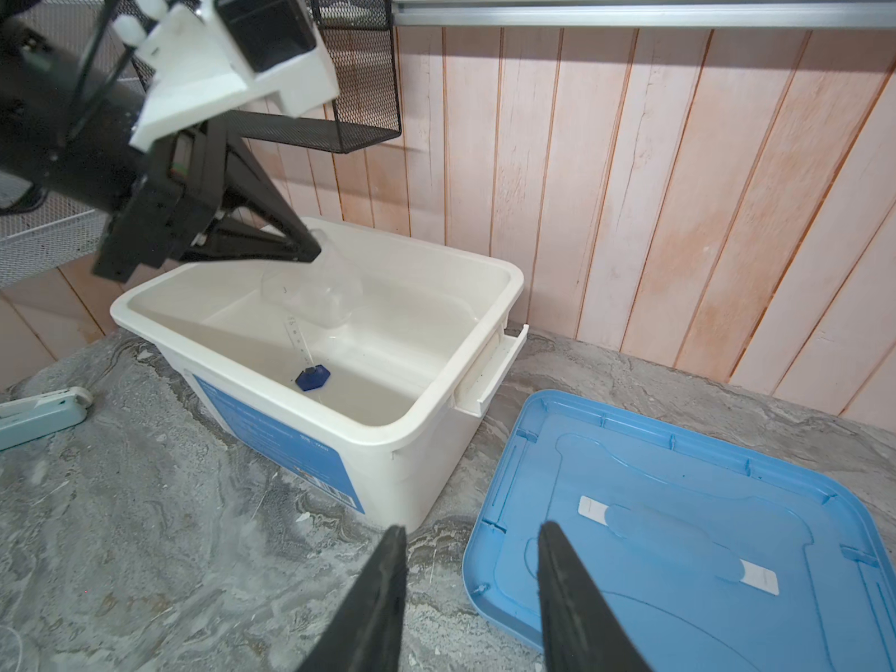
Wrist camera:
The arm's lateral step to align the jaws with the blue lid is 23.6 centimeters to the right.
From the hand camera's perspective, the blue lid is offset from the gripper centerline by 23.0 centimeters down.
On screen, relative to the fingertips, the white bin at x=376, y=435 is higher.
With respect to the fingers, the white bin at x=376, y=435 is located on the left.
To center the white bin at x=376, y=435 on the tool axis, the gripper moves 5.5 centimeters to the left and 6.9 centimeters down.
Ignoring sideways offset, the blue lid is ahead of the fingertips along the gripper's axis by 15.3 centimeters.
